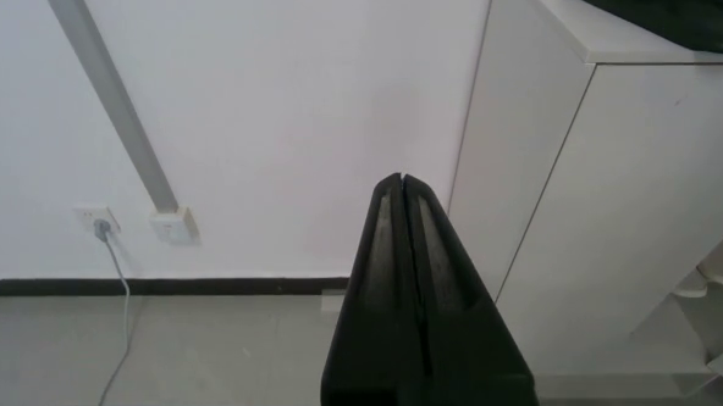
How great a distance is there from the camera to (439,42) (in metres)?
0.549

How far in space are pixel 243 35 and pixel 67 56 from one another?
0.254 m

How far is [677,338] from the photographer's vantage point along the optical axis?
0.758m

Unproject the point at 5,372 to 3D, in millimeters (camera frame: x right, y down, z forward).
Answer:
(-756, 362, 873)

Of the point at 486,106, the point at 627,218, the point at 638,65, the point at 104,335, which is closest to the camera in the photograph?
the point at 638,65

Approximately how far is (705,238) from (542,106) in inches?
10.21

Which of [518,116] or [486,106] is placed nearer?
[518,116]

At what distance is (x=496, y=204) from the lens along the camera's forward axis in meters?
0.494

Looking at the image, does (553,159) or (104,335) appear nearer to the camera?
(553,159)

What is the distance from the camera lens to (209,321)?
92.9 cm

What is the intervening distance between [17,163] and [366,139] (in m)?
0.608

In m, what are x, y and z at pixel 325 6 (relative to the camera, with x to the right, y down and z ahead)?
(-0.047, -0.254, 0.522)

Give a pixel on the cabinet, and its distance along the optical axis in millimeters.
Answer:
(641,200), 381 millimeters

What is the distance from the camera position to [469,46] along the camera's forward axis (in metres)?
0.551

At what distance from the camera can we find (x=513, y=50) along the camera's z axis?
1.415 feet

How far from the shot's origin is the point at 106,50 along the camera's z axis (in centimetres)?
56.7

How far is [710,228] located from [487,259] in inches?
9.33

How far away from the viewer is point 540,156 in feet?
1.217
